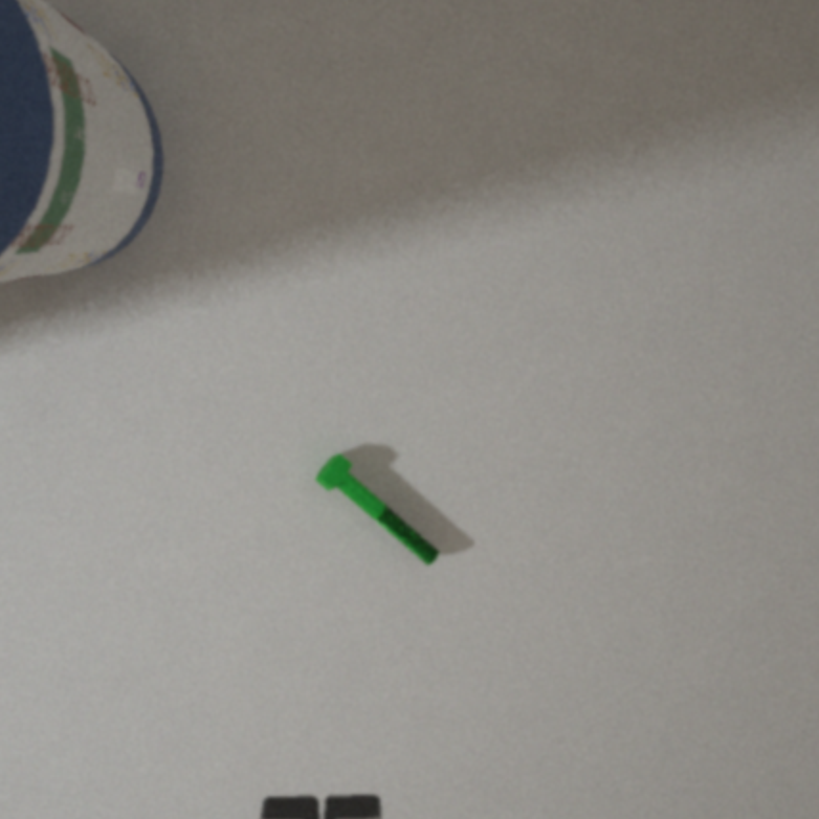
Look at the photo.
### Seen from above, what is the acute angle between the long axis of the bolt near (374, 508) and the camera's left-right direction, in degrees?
44

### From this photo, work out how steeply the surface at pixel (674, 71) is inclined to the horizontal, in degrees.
0

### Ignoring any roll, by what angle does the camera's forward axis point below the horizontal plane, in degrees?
77

